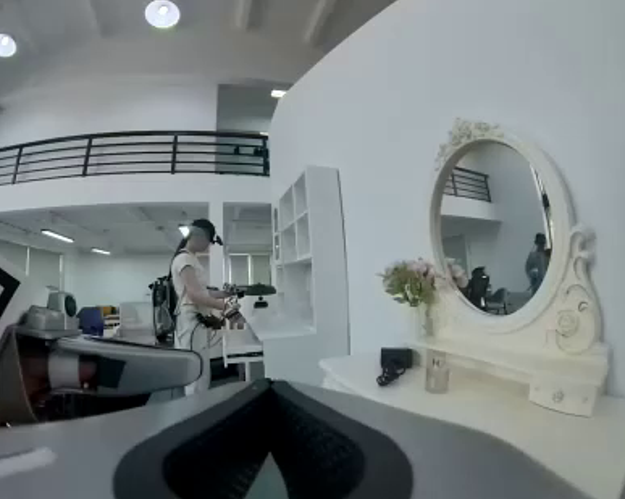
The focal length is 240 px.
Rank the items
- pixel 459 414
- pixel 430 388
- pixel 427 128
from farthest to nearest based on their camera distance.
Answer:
pixel 427 128, pixel 430 388, pixel 459 414

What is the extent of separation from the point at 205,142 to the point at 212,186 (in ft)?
2.552

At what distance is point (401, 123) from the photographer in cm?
110.0

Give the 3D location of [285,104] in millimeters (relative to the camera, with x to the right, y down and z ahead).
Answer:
(-302, -1853, 2879)

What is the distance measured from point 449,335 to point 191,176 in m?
3.536

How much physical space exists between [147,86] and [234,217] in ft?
9.088

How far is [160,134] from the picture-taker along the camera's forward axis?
10.295ft

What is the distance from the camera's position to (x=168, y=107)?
10.781ft

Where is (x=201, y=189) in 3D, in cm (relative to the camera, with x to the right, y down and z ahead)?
(-156.9, -87.9, 322.8)

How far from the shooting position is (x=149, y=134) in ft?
10.058

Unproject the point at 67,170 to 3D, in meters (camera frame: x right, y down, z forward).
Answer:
(-3.665, -1.308, 2.557)

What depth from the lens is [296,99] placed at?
99.04 inches

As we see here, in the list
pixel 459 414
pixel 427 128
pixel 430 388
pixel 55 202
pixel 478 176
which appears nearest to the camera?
pixel 459 414

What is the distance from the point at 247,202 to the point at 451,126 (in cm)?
299.3

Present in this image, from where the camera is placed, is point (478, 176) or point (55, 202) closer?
point (478, 176)

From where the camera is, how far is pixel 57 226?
10.624 feet

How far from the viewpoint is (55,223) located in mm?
3128

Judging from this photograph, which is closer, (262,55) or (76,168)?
(76,168)

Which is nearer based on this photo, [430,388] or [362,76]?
[430,388]

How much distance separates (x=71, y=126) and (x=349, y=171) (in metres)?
4.507

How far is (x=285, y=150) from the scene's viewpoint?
9.448ft

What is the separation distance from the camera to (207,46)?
3286mm

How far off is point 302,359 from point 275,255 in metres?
1.157
